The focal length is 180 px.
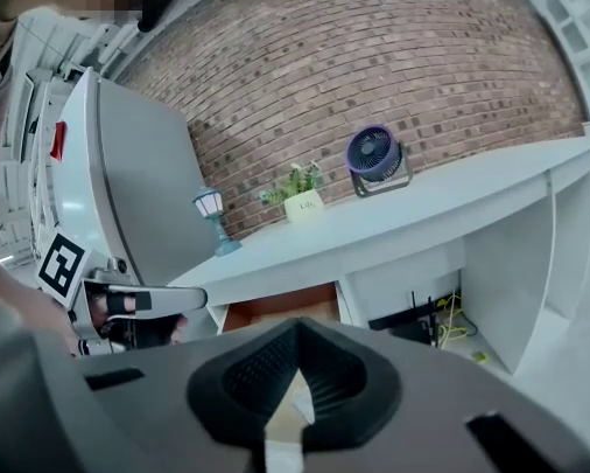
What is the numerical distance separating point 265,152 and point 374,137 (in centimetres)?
52.9

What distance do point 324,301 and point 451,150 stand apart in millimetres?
895

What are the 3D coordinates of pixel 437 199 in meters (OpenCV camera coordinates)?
(0.217, -0.056, 0.221)

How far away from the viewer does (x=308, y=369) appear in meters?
0.09

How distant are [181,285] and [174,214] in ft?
1.28

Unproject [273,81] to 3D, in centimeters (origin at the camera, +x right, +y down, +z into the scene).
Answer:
(-11.0, -75.1, 68.6)

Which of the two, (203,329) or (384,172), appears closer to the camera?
(384,172)

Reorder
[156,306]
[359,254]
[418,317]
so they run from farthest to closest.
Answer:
[418,317]
[359,254]
[156,306]

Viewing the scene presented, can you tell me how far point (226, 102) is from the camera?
753mm

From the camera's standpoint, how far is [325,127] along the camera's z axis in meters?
0.71

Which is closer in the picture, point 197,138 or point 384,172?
point 384,172

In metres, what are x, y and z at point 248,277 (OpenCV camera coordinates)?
(-0.087, 0.077, 0.325)

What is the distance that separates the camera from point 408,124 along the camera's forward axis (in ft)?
2.07

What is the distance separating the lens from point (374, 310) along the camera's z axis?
79.4cm

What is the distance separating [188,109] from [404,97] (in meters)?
1.14

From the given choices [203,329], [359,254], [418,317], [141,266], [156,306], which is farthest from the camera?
[418,317]

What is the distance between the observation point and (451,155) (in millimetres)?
619

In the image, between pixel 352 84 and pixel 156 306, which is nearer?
pixel 156 306

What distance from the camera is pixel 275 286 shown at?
0.32 metres

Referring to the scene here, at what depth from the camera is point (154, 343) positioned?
0.523 ft

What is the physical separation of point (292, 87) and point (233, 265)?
2.774 ft

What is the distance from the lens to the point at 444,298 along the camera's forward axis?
73.7cm

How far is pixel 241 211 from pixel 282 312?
1.952 feet
